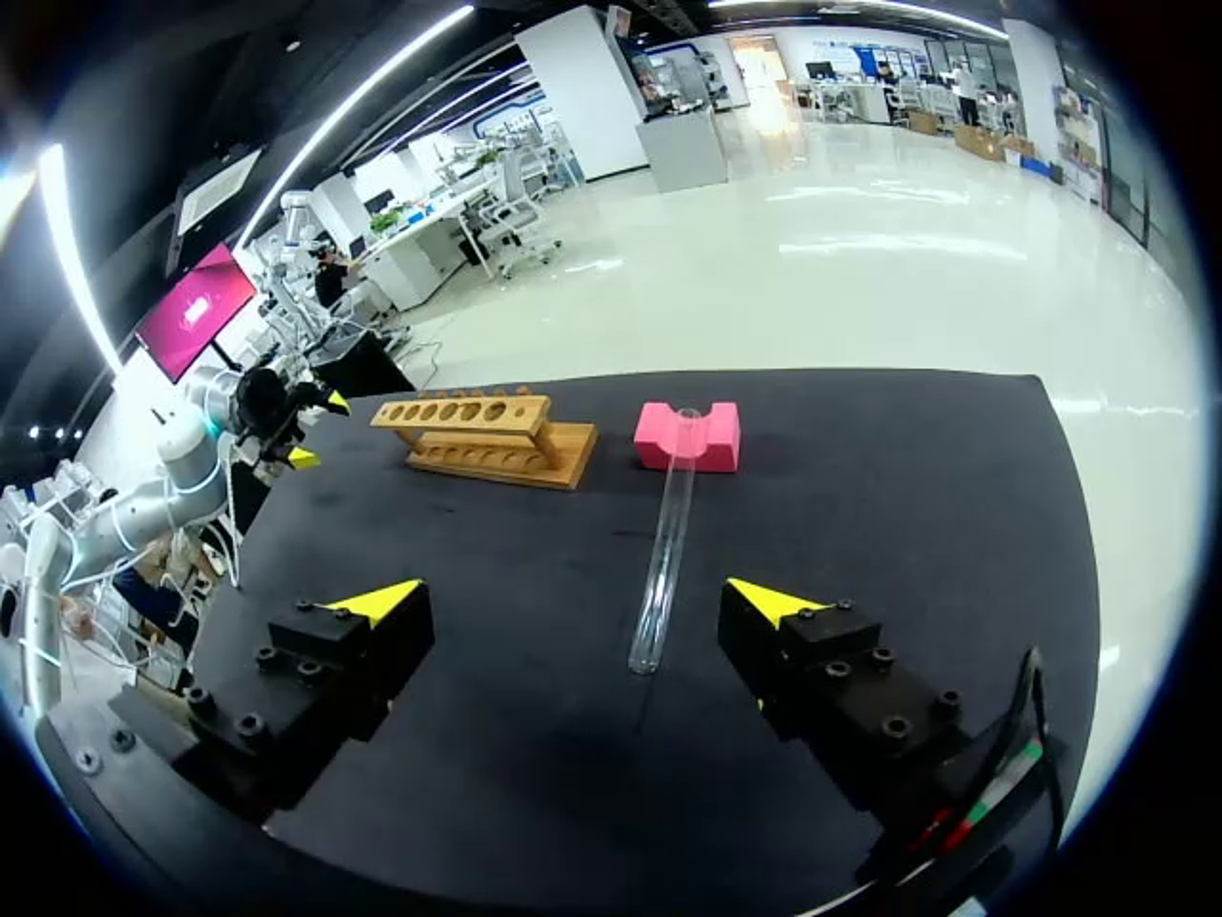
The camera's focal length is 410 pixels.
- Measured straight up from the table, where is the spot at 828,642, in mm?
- Its height is 178 mm.
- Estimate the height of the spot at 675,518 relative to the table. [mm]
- It's 0 mm up.
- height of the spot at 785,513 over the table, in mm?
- Its height is 0 mm.
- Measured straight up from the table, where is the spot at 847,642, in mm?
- Its height is 175 mm.
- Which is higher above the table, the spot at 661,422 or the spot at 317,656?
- It's the spot at 317,656.
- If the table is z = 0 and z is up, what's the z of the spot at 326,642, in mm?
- It's 219 mm up.
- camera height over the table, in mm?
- The camera is at 271 mm.
